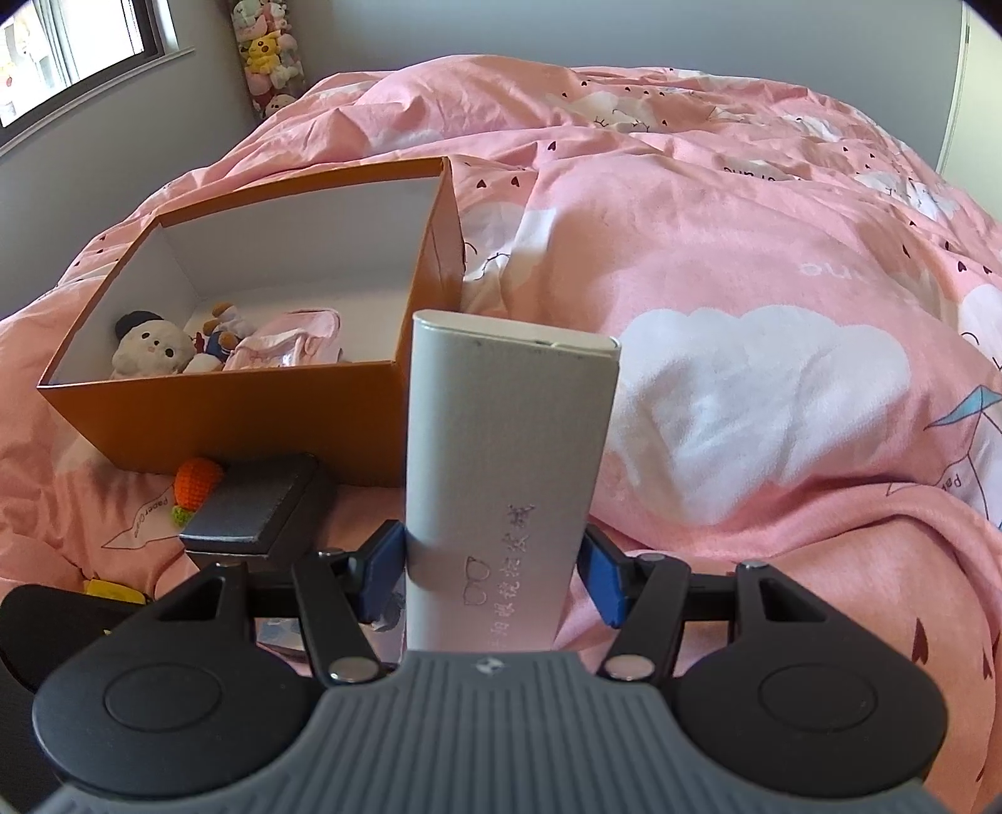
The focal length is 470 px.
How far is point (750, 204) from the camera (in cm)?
26.7
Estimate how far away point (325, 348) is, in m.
0.28
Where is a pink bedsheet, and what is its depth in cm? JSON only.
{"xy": [752, 251], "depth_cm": 22.9}
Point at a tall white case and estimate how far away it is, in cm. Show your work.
Pixel: (508, 451)
Opposite edges: (406, 479), (592, 492)
Size in pixels = sqrt((592 - 406)**2 + (492 - 479)**2) = 186 px
Physical size ~ 4.6 cm
Depth = focal length * physical size / size in pixels = 470 * 4.6 / 186 = 11.6 cm
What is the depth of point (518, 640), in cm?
12.8
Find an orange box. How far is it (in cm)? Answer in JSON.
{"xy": [251, 401], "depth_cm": 21.9}
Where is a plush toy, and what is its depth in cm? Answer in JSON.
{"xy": [151, 351], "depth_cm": 29.4}
